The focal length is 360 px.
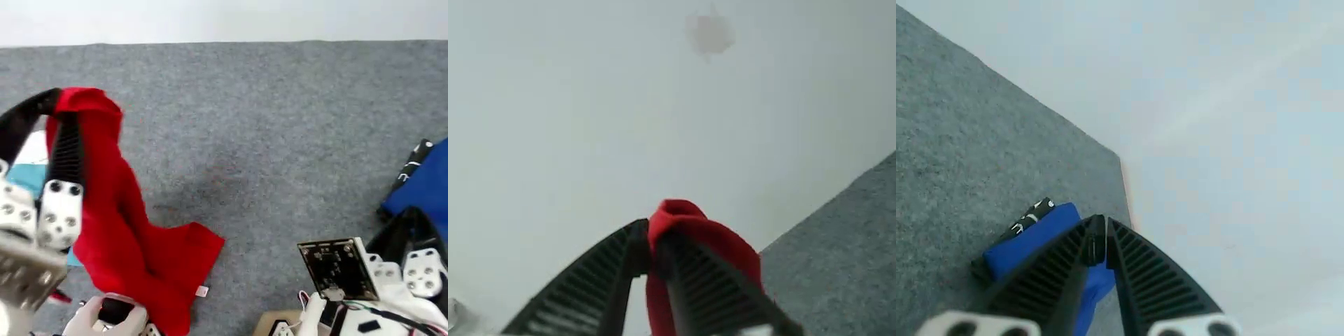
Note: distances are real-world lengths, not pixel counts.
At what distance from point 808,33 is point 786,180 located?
240mm

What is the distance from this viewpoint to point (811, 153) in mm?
616

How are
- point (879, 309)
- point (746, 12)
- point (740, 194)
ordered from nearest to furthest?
point (879, 309) → point (746, 12) → point (740, 194)

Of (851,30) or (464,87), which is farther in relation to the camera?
(851,30)

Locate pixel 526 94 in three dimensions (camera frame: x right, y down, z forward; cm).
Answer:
(-19.5, -9.9, 47.9)

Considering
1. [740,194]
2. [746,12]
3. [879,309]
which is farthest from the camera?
[740,194]

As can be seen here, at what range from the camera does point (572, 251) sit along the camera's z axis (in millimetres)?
564

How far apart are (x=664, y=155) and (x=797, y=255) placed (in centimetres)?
27.5

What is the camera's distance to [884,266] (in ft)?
1.587

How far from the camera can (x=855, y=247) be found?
1.765 feet

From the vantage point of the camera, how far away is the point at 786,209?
2.081ft

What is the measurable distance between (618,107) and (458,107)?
0.670 feet

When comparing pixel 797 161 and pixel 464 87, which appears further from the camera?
pixel 797 161

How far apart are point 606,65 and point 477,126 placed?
7.40 inches

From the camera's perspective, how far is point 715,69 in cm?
54.2

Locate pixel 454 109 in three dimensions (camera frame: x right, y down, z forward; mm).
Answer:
(-279, -75, 461)

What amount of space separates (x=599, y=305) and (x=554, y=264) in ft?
1.707

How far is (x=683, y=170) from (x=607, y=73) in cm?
19.0

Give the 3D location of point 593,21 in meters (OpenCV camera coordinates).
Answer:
(-0.104, -0.194, 0.476)

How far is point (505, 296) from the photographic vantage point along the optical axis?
1.842ft

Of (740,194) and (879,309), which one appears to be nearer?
(879,309)

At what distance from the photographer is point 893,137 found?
0.634 metres

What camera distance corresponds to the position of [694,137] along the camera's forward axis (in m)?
0.566
